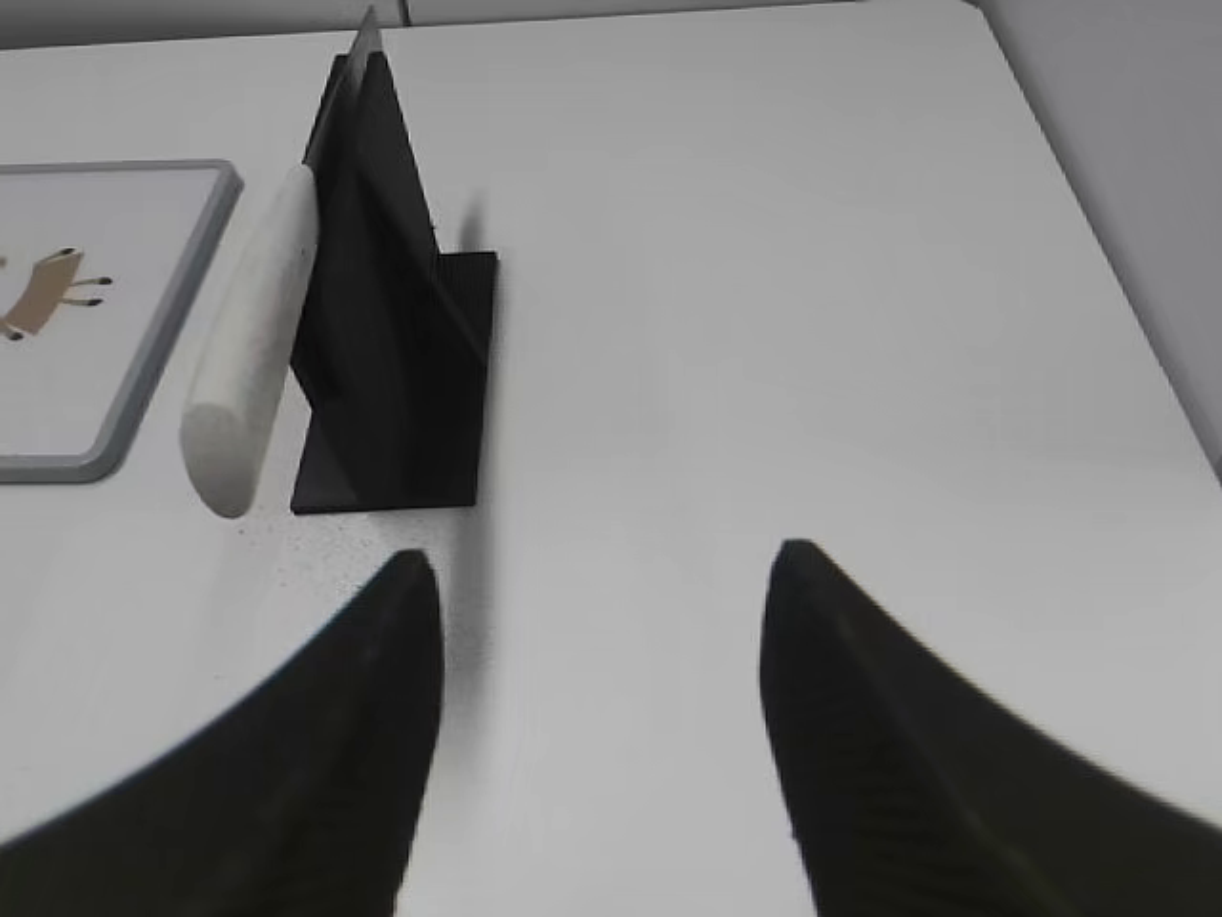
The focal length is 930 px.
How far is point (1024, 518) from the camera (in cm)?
37.8
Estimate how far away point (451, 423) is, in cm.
42.1
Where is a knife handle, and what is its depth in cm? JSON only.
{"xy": [243, 363], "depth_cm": 25.3}
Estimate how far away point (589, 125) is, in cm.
56.1
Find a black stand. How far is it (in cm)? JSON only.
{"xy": [396, 316], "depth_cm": 38.8}
